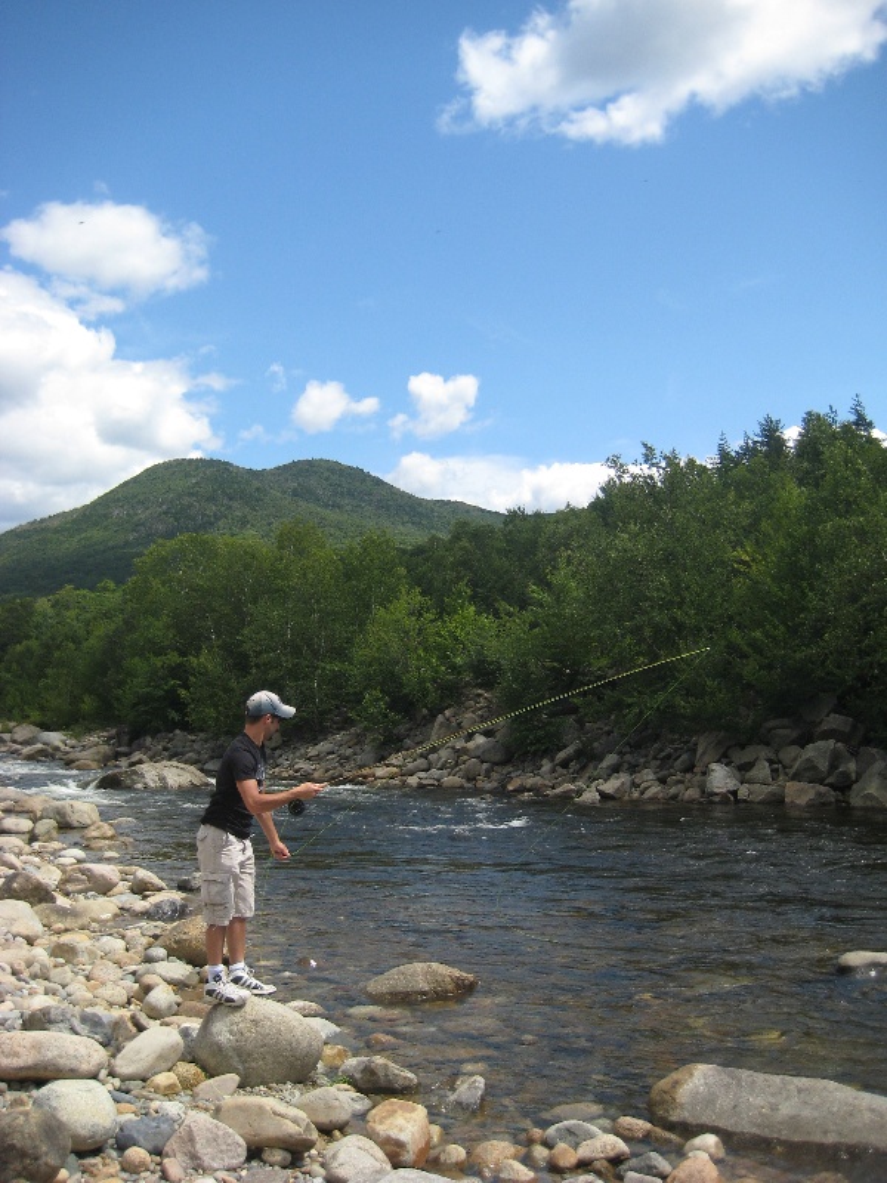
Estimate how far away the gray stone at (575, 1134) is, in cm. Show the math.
Opposite edges: (544, 1134), (601, 1134)
Real size: about 33.9 cm
Size in pixels = 601 - 544 = 57 px
Focal length: about 980 px
Distance = focal length * real size / size in pixels = 980 * 33.9 / 57 = 582.8 cm
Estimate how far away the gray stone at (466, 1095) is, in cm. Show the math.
Opposite edges: (449, 1093), (485, 1093)
Real size: about 23.4 cm
Size in pixels = 485 - 449 = 36 px
Distance = focal length * real size / size in pixels = 980 * 23.4 / 36 = 637.0 cm
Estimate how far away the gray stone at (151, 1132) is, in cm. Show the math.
Opposite edges: (115, 1134), (173, 1134)
Real size: about 31.4 cm
Size in pixels = 173 - 115 = 58 px
Distance = focal length * real size / size in pixels = 980 * 31.4 / 58 = 530.6 cm
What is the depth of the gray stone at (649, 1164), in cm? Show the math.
Opposite edges: (620, 1166), (670, 1173)
Real size: about 27.8 cm
Size in pixels = sqrt((670 - 620)^2 + (1173 - 1166)^2) = 50 px
Distance = focal length * real size / size in pixels = 980 * 27.8 / 50 = 544.9 cm
